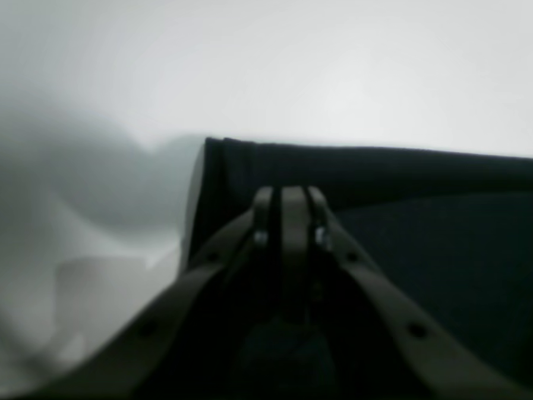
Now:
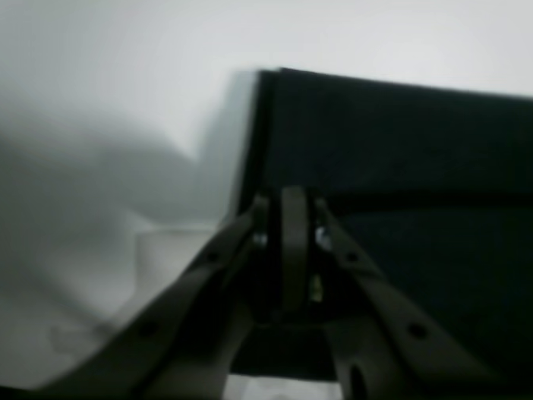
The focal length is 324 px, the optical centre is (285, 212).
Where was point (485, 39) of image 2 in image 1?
[396, 136]
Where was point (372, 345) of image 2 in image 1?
on the gripper
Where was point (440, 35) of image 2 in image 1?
[361, 131]
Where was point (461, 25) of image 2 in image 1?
[377, 124]
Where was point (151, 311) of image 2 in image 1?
on the gripper
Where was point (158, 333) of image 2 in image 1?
on the gripper
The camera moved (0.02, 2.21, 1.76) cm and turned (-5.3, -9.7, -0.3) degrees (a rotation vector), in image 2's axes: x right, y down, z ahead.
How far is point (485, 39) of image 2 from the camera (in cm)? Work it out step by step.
Match in image 1: (396, 136)
Lens distortion: small
Without the rotation = (396, 136) rotated by (5.3, 9.7, 0.3) degrees = (467, 97)
Disparity in y = 97 - 39 = 58 px
Pixels from centre = 97 - 212 = -115 px
Depth = (focal length * move down - pixels from centre * move ahead) / disparity = (324 * 2.21 - (-115) * 1.76) / 58 = (716.04 - (-202.4)) / 58 = 918.44 / 58 = 15.8 cm
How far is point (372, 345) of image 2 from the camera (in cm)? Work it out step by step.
Match in image 1: it moves with the camera, so can't triangulate
Depth ≈ 6.7 cm
